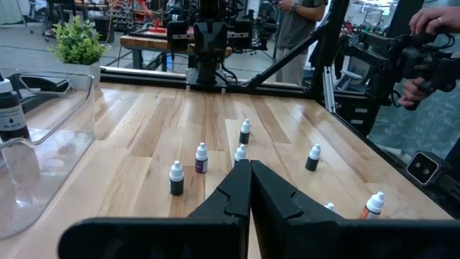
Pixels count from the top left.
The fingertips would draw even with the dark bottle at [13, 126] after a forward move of 244 mm.
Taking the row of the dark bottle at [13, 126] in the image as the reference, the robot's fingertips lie below it.
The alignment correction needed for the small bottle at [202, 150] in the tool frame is 56 mm left and 90 mm down.
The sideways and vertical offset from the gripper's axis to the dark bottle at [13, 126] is 354 mm left and 60 mm down.
